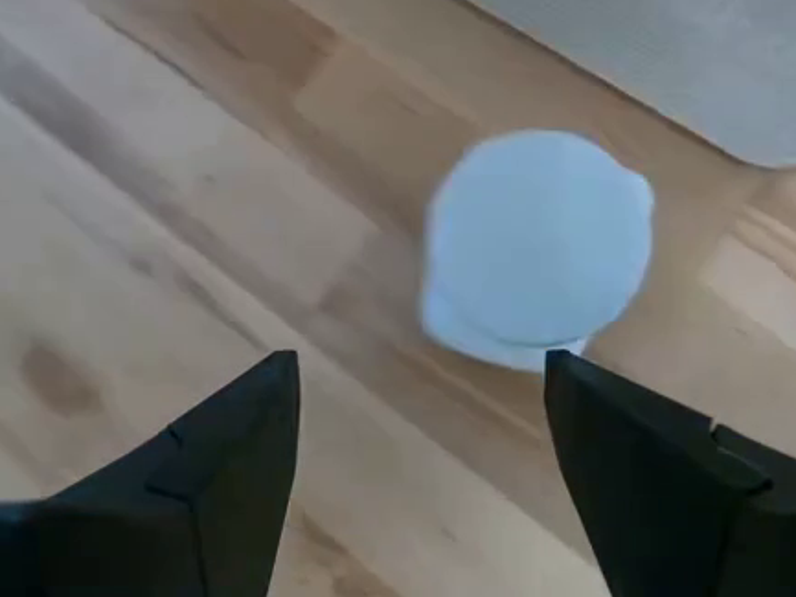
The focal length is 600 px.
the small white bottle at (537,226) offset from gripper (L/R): 20 millimetres to the right
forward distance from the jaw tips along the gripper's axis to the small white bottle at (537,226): 10 millimetres
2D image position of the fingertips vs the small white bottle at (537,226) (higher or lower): lower
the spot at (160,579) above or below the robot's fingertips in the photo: below
